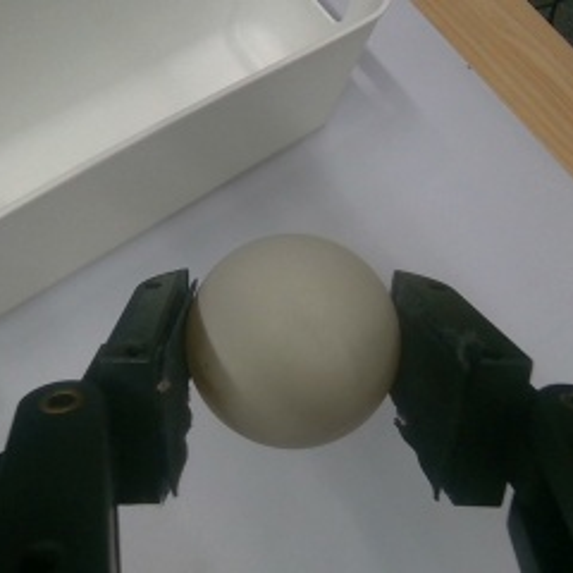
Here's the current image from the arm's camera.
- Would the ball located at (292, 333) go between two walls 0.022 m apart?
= no
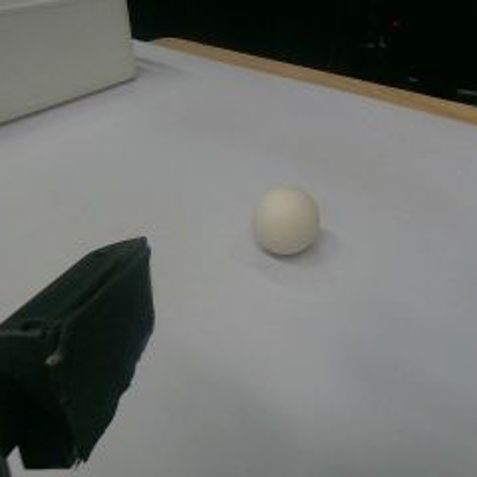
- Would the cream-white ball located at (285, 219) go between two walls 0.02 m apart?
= no
